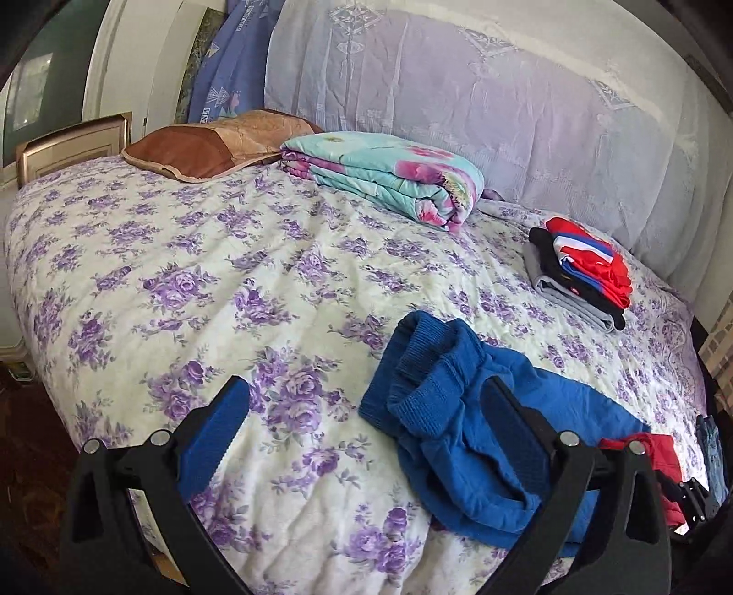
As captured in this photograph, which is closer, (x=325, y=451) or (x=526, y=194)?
(x=325, y=451)

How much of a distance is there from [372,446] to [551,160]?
3.057 ft

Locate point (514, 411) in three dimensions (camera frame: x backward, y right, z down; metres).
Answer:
(-0.080, 0.051, 0.037)

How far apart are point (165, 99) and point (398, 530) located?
1.78 m

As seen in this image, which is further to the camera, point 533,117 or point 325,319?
point 533,117

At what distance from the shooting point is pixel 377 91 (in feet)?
2.44

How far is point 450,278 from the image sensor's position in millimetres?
365

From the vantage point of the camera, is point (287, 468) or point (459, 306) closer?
point (287, 468)

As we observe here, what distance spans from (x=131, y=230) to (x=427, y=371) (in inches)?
14.72

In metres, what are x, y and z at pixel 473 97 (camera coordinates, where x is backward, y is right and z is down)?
(-0.656, 0.340, -0.635)

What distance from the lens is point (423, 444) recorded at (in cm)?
14.3

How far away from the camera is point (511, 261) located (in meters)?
0.54

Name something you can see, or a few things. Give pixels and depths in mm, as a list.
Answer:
- bed (183,292): 210 mm

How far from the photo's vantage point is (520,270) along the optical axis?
0.51 metres

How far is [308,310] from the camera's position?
0.801 ft

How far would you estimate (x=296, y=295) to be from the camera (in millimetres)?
256

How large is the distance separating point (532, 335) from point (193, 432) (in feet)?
1.28

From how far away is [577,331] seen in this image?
38.4 cm
